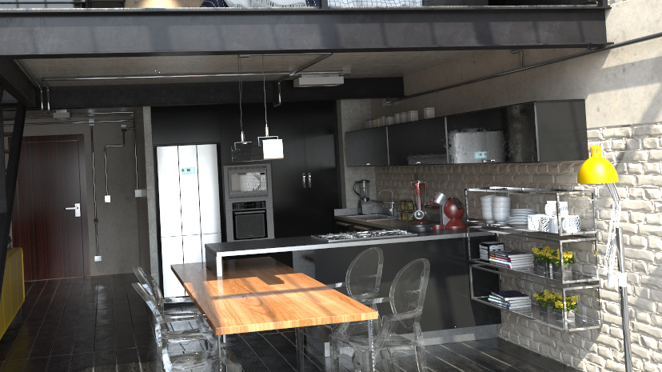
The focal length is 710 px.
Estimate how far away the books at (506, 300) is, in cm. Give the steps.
Opposite edges: (487, 299), (530, 300)
Real span ≈ 33.7 cm
Span in the image = sqrt((530 - 487)^2 + (300 - 299)^2) = 43 px
Distance = focal length * real span / span in the image = 710 * 33.7 / 43 = 556.4 cm
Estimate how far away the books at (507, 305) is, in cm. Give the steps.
Opposite edges: (490, 303), (531, 303)
Real span ≈ 32.1 cm
Span in the image = 531 - 490 = 41 px
Distance = focal length * real span / span in the image = 710 * 32.1 / 41 = 555.9 cm
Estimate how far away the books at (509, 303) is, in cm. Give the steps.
Opposite edges: (487, 300), (531, 301)
Real span ≈ 34.1 cm
Span in the image = sqrt((531 - 487)^2 + (301 - 300)^2) = 44 px
Distance = focal length * real span / span in the image = 710 * 34.1 / 44 = 550.2 cm
